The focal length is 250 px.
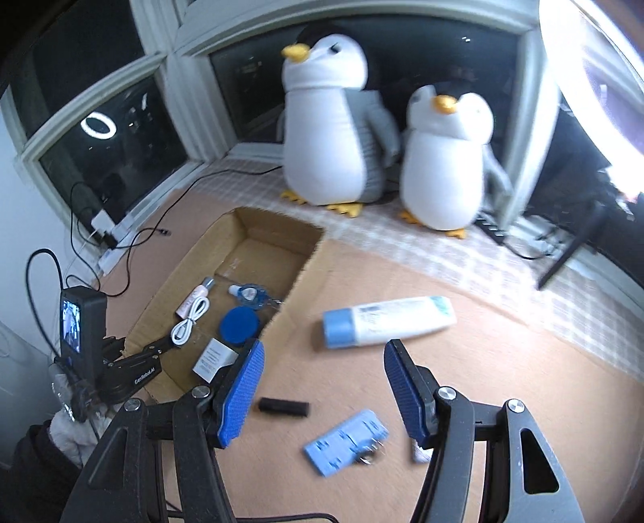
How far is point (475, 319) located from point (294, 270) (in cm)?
24.0

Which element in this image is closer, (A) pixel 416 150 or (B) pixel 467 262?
(A) pixel 416 150

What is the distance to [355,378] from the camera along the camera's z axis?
0.24 metres

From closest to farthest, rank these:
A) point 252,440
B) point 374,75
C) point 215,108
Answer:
1. point 252,440
2. point 374,75
3. point 215,108

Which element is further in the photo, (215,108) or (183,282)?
(215,108)

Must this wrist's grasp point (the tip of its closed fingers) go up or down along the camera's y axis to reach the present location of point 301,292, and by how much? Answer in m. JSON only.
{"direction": "up", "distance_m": 0.023}

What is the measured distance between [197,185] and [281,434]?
1.927ft

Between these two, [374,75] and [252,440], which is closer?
[252,440]

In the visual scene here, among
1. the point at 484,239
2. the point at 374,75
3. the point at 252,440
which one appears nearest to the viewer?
the point at 252,440

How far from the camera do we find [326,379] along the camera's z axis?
0.811ft

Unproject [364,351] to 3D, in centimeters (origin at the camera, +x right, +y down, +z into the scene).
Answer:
(4.5, 7.9, 25.9)

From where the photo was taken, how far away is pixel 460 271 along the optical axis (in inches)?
11.72

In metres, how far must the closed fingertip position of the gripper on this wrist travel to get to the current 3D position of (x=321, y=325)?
0.16

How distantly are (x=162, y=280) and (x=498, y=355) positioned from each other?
1.684 feet

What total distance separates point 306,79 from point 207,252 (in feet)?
0.92

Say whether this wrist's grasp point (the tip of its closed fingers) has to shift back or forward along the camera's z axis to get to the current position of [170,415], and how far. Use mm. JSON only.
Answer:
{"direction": "back", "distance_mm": 66}

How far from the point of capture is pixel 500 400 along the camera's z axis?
195 mm

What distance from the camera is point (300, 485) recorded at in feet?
0.60

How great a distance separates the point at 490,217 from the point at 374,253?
0.724 feet

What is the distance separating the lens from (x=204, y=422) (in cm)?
6.2

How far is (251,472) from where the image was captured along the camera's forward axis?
0.19 m

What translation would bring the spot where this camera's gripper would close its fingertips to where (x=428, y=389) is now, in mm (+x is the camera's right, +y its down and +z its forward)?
(35, 2, -54)

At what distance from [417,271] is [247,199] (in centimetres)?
34.7

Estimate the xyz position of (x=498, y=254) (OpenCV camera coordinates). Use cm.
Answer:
(26.3, -3.6, 30.2)

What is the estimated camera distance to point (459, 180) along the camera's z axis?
25.5 centimetres

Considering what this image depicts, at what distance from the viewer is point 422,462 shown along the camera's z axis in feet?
0.59

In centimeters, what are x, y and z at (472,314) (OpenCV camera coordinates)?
(18.2, 4.3, 26.0)
